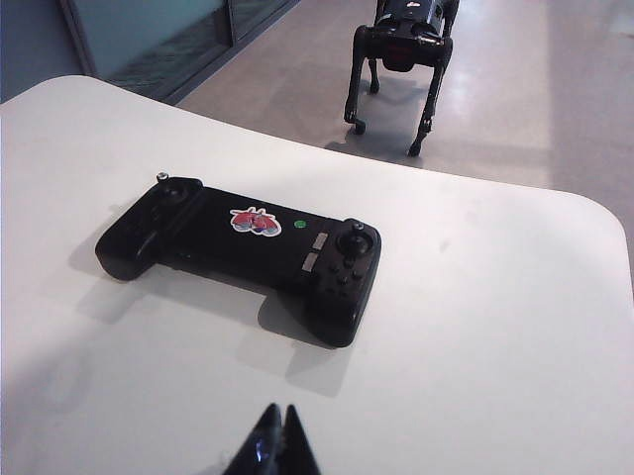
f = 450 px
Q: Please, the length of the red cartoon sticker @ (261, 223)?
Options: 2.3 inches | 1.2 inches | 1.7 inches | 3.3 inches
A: 1.7 inches
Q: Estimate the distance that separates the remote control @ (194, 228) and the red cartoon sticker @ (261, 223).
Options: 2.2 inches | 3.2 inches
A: 2.2 inches
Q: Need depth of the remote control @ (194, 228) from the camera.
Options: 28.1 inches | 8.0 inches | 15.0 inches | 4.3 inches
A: 15.0 inches
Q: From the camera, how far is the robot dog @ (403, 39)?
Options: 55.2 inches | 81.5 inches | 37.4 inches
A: 55.2 inches
